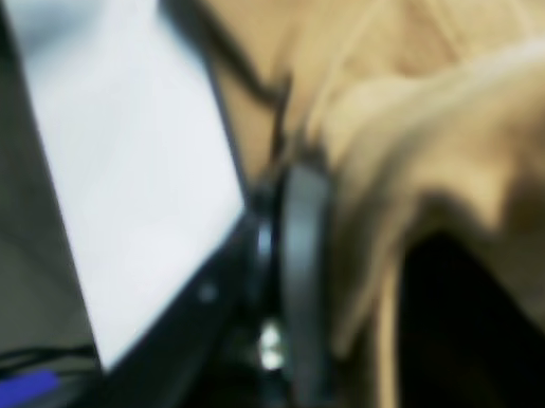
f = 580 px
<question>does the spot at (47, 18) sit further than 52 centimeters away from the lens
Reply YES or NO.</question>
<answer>NO.</answer>
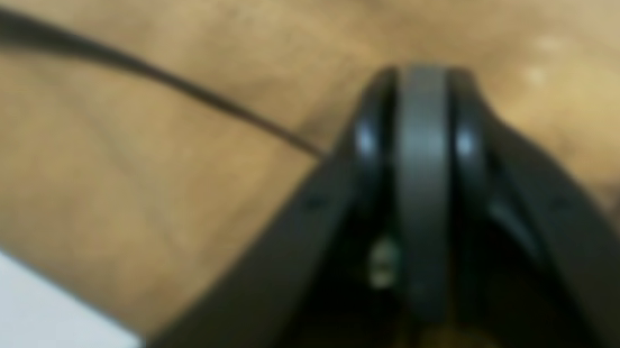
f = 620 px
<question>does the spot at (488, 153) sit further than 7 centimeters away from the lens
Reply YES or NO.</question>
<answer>YES.</answer>
